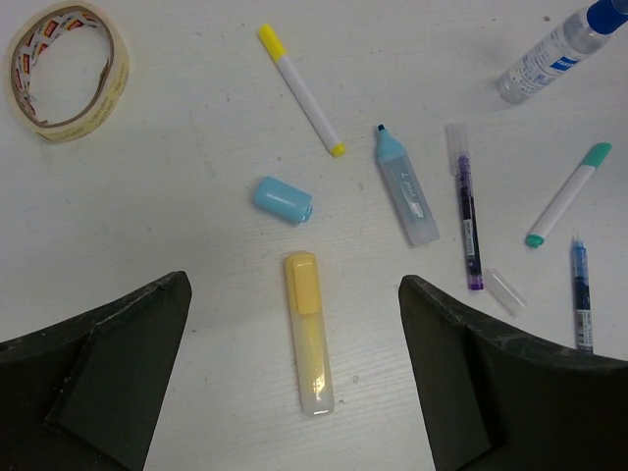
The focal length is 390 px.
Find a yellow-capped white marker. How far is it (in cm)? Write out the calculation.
Pixel: (299, 88)
Endpoints: (262, 26), (339, 155)
Apparent size = sqrt((339 - 262)**2 + (155 - 26)**2) = 150 px
Real size ~ 12.3 cm
Distance from the camera = focal length * real size / apparent size = 390 * 12.3 / 150 = 32.0 cm
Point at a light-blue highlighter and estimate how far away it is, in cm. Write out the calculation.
Pixel: (404, 189)
Endpoints: (378, 125), (426, 244)
Apparent size = sqrt((426 - 378)**2 + (244 - 125)**2) = 128 px
Real size ~ 10.4 cm
Distance from the camera = focal length * real size / apparent size = 390 * 10.4 / 128 = 31.7 cm
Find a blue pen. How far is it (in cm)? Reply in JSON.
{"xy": [579, 295], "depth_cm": 32.4}
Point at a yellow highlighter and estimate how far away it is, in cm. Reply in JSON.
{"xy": [309, 333], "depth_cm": 28.1}
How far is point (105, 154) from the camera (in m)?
0.29
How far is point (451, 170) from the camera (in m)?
0.33
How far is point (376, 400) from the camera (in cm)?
29.2
